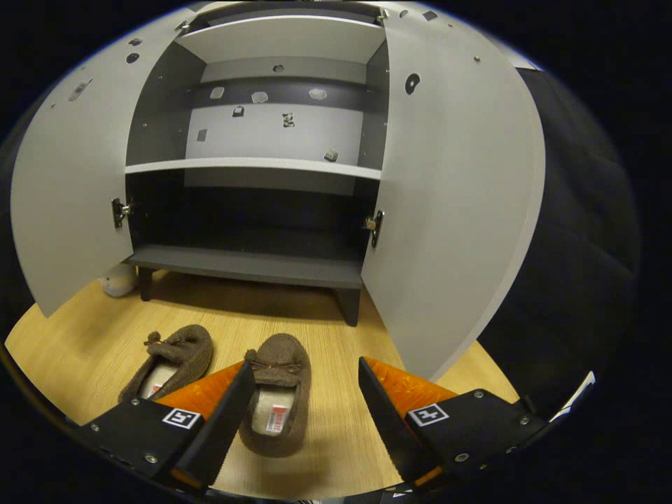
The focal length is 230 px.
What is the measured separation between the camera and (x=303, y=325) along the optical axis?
1.458 ft

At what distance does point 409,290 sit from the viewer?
253 millimetres

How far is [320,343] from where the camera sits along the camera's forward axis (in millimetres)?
401

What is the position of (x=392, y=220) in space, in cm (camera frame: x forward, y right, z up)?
(31.2, 8.2, 5.2)

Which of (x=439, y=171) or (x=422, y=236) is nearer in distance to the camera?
(x=439, y=171)

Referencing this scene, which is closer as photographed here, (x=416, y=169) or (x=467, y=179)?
(x=467, y=179)

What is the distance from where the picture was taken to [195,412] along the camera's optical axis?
6.0 centimetres

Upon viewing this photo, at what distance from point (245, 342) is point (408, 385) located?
0.360m

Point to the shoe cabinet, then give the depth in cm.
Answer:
(253,262), 41.2 cm

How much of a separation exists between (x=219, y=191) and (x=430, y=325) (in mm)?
619

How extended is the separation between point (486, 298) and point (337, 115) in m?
0.658

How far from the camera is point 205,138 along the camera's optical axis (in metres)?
0.519

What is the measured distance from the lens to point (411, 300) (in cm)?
24.7

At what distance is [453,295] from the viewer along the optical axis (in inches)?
7.01

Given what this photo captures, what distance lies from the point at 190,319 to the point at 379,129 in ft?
2.068

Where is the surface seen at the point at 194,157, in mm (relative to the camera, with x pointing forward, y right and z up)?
(538, -429, 345)

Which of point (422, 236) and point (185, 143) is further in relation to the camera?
point (185, 143)

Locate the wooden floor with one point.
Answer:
[344, 329]

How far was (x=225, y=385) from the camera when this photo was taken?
0.091 meters
